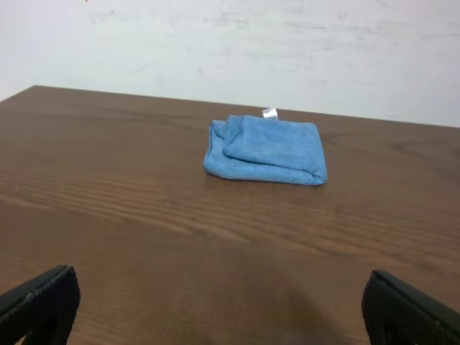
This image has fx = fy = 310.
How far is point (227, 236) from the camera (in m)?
0.326
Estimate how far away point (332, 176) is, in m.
0.418
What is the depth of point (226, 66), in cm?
61.0
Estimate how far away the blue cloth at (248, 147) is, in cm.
42.1
